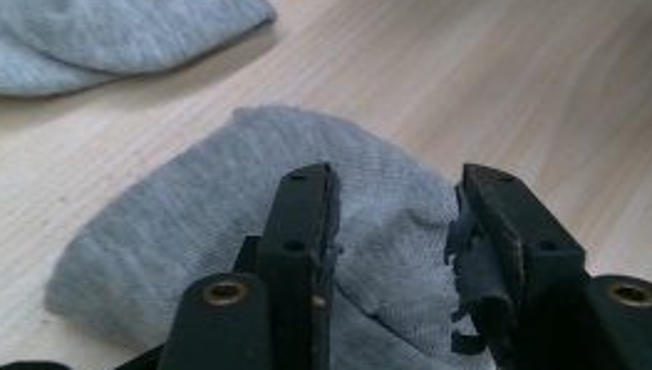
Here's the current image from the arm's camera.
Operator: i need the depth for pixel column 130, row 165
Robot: Roughly 136 mm.
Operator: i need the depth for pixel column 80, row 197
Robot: Roughly 130 mm.
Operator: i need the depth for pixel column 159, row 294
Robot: Roughly 94 mm.
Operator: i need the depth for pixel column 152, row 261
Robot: Roughly 100 mm.
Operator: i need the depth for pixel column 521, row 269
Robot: Roughly 71 mm.
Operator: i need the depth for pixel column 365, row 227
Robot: Roughly 107 mm.
